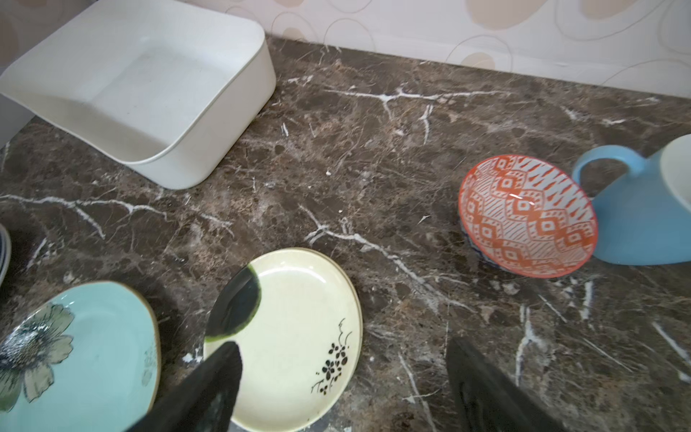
Give the depth of the surface at (615, 117) relative to the camera. (in cm)
32.3 cm
Tell me how far into the scene the surface at (329, 162) sits, measured from the camera. (in cm)
33.4 cm
Verify: the surface at (185, 68) has smaller depth from the camera than the surface at (326, 357).
no
At what distance from the camera does the surface at (118, 355) appear, in cm?
25.6 cm
Quick sanity check: the surface at (318, 263) more than 10 cm out from the camera?
yes
What distance separates the surface at (619, 315) from the camera, in cm?
23.4 cm
Give me the direct distance from the surface at (318, 263) to the surface at (619, 315). (in cm)
29.9 cm
